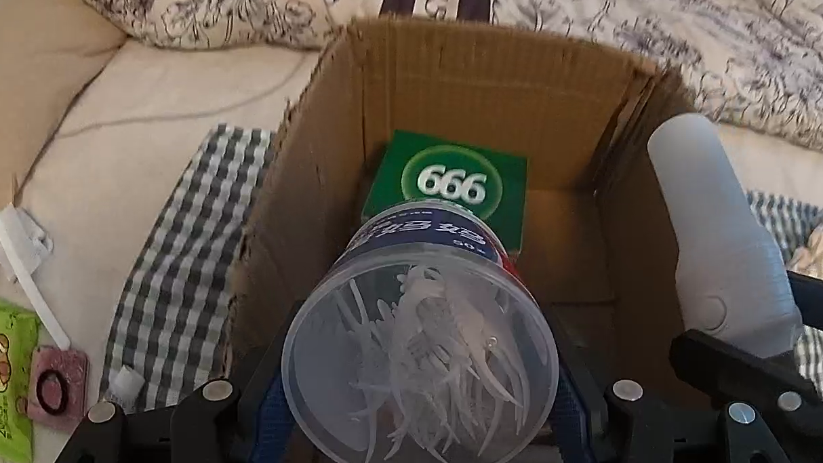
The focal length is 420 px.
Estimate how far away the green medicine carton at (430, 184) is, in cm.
24.9
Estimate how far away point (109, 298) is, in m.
0.27
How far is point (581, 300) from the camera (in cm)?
29.0
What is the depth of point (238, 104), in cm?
40.4
